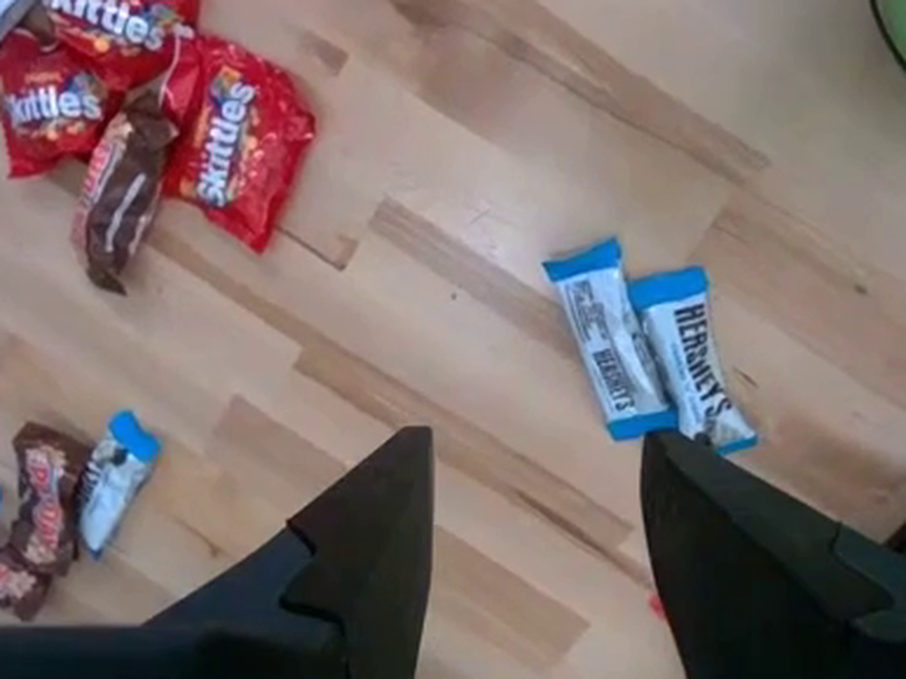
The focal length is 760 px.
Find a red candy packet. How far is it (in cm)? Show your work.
Pixel: (246, 122)
Opposite edges: (204, 208), (265, 61)
Size in the image = √((265 − 204)² + (208 − 61)²) = 159 px
Physical size ≈ 7.3 cm
Depth = focal length × physical size / size in the image = 760 × 7.3 / 159 = 34.9 cm
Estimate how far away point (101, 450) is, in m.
0.397
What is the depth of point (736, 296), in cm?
33.2
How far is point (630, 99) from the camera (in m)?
0.318
